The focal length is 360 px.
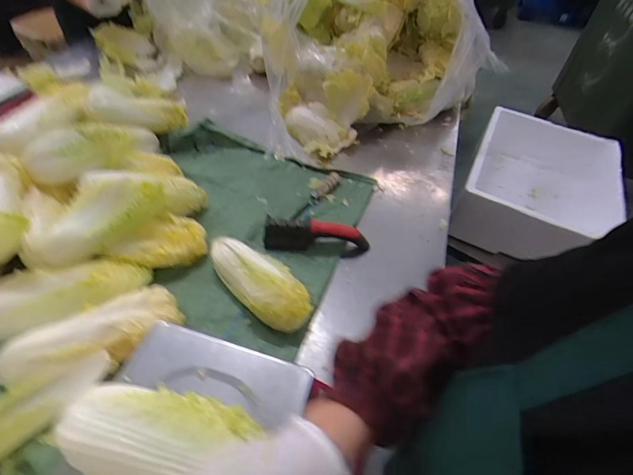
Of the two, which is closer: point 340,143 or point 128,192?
point 128,192

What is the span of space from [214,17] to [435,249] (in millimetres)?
1091

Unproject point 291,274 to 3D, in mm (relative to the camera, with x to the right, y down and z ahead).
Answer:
(-42, 63, 617)

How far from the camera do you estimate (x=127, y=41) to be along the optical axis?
4.203ft

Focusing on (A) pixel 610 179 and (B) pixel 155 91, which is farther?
(A) pixel 610 179

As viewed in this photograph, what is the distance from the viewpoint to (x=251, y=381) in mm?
442

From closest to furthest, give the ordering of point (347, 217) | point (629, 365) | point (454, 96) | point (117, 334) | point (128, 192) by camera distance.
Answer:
point (629, 365), point (117, 334), point (128, 192), point (347, 217), point (454, 96)

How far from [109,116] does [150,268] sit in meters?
0.39

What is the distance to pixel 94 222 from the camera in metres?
0.60

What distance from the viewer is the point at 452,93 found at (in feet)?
3.43

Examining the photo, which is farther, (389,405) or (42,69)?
(42,69)

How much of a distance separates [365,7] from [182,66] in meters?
0.61

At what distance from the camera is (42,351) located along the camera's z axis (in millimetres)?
489

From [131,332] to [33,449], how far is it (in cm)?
16.1

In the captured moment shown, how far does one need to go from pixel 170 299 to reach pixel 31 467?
250 millimetres

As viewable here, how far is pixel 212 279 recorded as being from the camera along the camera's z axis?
651mm

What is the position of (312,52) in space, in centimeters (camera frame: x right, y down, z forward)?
(-1.0, -49.2, 96.9)

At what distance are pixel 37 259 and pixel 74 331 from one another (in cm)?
16.6

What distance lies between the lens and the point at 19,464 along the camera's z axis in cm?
42.0

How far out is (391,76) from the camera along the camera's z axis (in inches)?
40.30

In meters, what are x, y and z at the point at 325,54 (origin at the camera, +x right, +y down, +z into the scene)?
(0.025, -0.489, 0.974)

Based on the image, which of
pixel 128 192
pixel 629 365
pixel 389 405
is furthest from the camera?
pixel 128 192

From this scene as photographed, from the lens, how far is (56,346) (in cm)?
49.6
